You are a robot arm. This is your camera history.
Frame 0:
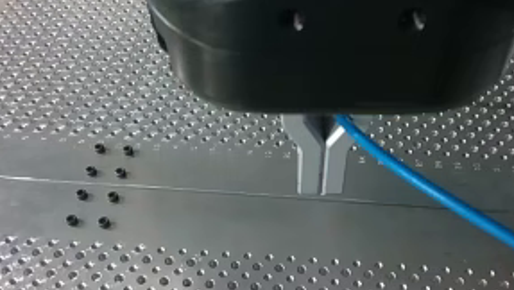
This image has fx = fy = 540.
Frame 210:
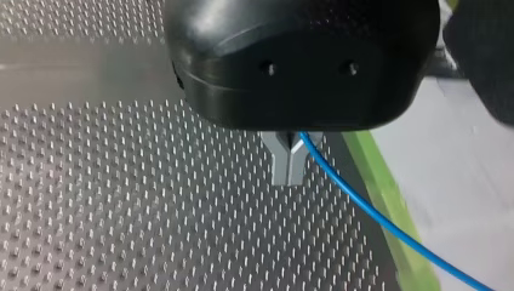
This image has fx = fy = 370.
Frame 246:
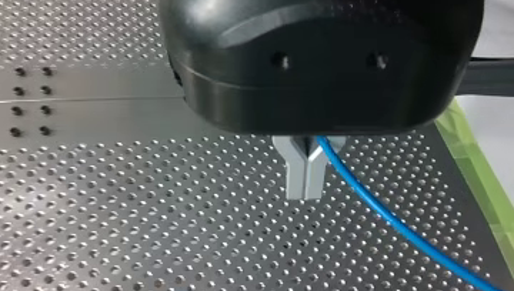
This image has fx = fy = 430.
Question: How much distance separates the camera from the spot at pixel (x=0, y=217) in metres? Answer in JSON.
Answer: {"answer_m": 0.446}

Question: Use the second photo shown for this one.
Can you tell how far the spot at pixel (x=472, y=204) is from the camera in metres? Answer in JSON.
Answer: {"answer_m": 0.547}

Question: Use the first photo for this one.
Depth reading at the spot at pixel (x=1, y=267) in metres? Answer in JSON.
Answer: {"answer_m": 0.493}

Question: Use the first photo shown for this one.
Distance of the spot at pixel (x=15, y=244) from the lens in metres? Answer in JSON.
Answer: {"answer_m": 0.509}

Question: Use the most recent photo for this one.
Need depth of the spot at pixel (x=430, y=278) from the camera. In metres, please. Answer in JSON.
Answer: {"answer_m": 0.479}

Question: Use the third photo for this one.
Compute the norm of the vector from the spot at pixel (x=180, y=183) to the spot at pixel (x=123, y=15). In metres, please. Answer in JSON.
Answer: {"answer_m": 0.284}

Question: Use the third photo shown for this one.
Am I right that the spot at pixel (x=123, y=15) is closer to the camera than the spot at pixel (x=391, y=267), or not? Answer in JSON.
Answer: {"answer": false}

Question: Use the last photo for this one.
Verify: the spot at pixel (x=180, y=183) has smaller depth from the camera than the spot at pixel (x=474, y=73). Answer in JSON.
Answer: {"answer": true}

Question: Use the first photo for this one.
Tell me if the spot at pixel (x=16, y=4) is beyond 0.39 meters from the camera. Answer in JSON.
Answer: {"answer": true}

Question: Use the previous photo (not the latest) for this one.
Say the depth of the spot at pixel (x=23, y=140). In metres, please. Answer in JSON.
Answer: {"answer_m": 0.437}

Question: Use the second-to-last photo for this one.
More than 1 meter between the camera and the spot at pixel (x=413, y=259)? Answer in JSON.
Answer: {"answer": false}

